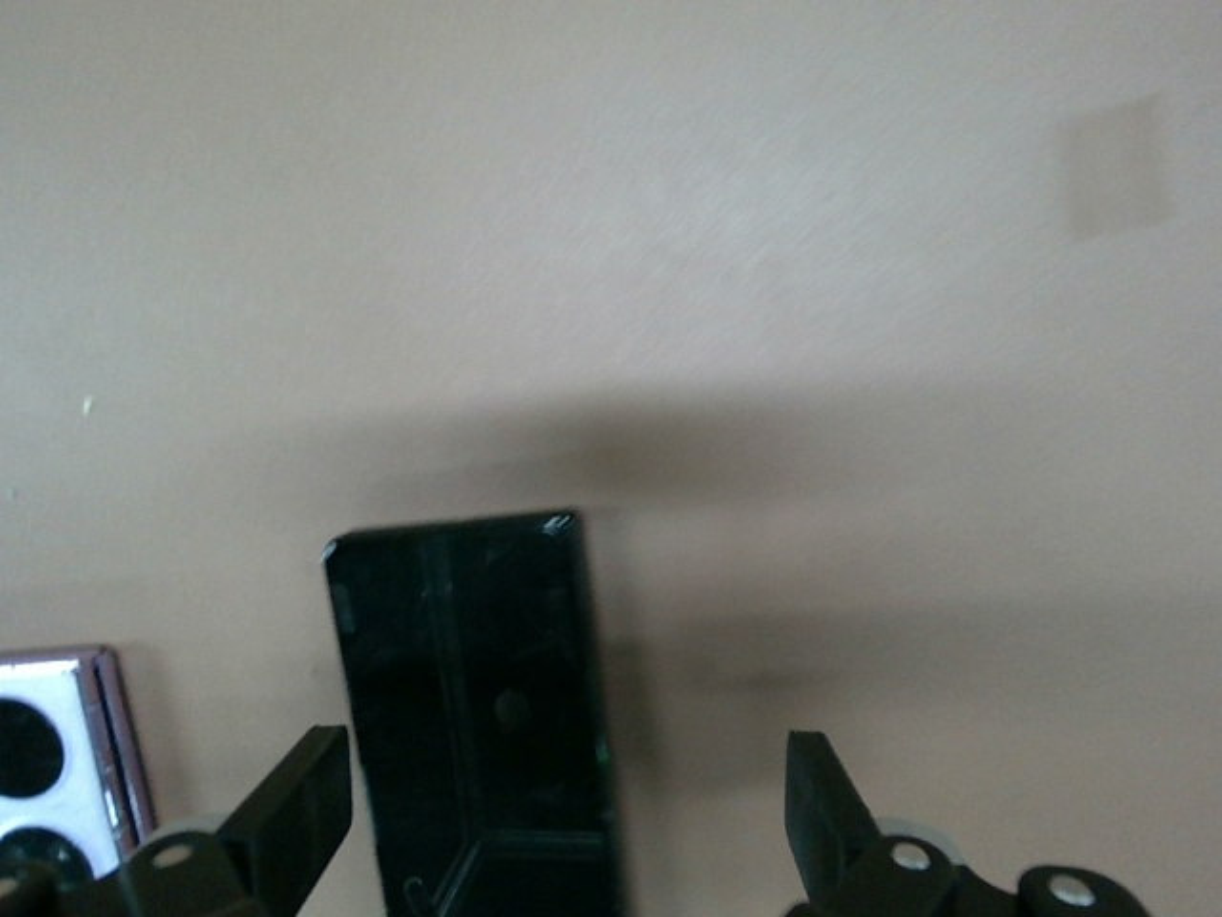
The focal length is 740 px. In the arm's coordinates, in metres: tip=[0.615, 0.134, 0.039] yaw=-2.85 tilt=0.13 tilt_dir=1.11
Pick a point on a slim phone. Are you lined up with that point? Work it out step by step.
Slim phone: pixel (480, 709)
Spot straight below the gripper: (590, 675)
Offset right in the picture ~ -0.030 m
Offset up in the picture ~ -0.010 m
Picture right, in the arm's axes = (cos(yaw), sin(yaw)) = (cos(-2.85), sin(-2.85)) = (-0.958, -0.287)
Picture up, in the arm's axes = (-sin(yaw), cos(yaw)) = (0.287, -0.958)
Move = offset right * picture right + offset up * picture up = -0.030 * (-0.958, -0.287) + (-0.010) * (0.287, -0.958) = (0.026, 0.018) m
New position = tip + move = (0.615, 0.134) + (0.026, 0.018) = (0.641, 0.152) m
Length of the move = sqrt(0.026**2 + 0.018**2) = 0.032 m
Lined up (within 0.02 m)? 0.032 >= 0.02, so no
